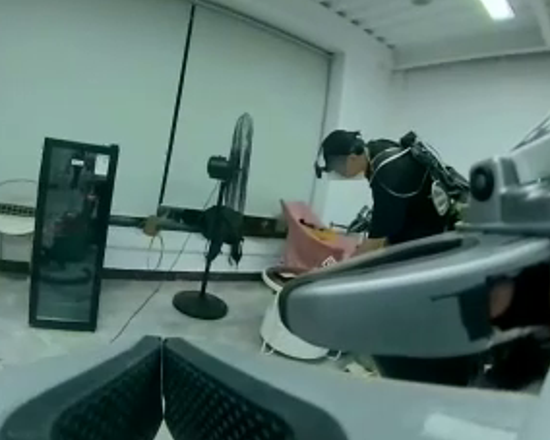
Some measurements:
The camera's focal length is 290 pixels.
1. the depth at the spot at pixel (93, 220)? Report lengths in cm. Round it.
The depth of the spot at pixel (93, 220) is 130 cm.
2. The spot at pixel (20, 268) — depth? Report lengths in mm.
The camera is separated from the spot at pixel (20, 268) by 1639 mm.
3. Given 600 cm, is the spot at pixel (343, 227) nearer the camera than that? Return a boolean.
true
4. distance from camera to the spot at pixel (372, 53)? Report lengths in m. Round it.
The depth of the spot at pixel (372, 53) is 3.55 m.
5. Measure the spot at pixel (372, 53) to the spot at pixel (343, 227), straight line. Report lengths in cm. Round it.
distance from the spot at pixel (372, 53) to the spot at pixel (343, 227) is roughly 220 cm
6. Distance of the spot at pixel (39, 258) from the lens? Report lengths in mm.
The depth of the spot at pixel (39, 258) is 1160 mm.
